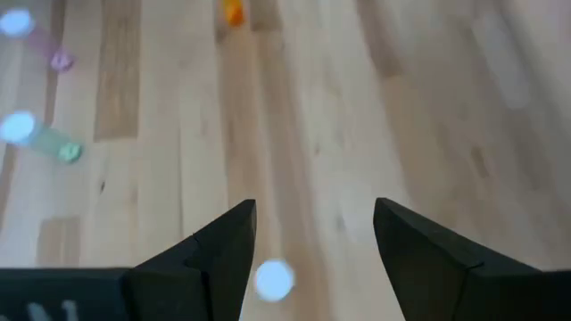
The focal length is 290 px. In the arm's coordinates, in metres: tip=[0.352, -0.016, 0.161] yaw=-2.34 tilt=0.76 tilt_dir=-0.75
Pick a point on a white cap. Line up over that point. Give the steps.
White cap: at (274, 273)
Spot straight below the gripper: (306, 253)
Offset right in the picture ≈ -0.024 m
Offset up in the picture ≈ -0.018 m
Picture right, in the arm's axes = (cos(yaw), sin(yaw)) = (cos(-2.34), sin(-2.34)) = (-0.696, -0.718)
Picture up, in the arm's axes = (-sin(yaw), cos(yaw)) = (0.718, -0.696)
Move = offset right × picture right + offset up × picture up = -0.024 × (-0.696, -0.718) + (-0.018) × (0.718, -0.696) = (0.004, 0.030) m
Target = tip + move = (0.352, -0.016) + (0.004, 0.030) = (0.356, 0.014) m
Length of the move = √(0.004² + 0.030²) = 0.030 m
Lined up before the move (within 0.02 m)? 0.030 ≥ 0.02, so no
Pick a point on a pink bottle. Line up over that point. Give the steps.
Pink bottle: at (19, 27)
Spot straight below the gripper: (306, 253)
Offset right in the picture ≈ -0.280 m
Offset up in the picture ≈ 0.205 m
Picture right, in the arm's axes = (cos(yaw), sin(yaw)) = (cos(-2.34), sin(-2.34)) = (-0.696, -0.718)
Picture up, in the arm's axes = (-sin(yaw), cos(yaw)) = (0.718, -0.696)
Move = offset right × picture right + offset up × picture up = -0.280 × (-0.696, -0.718) + 0.205 × (0.718, -0.696) = (0.342, 0.058) m
Target = tip + move = (0.352, -0.016) + (0.342, 0.058) = (0.694, 0.042) m
Length of the move = √(0.342² + 0.058²) = 0.347 m
Lined up before the move (within 0.02 m)? 0.347 ≥ 0.02, so no
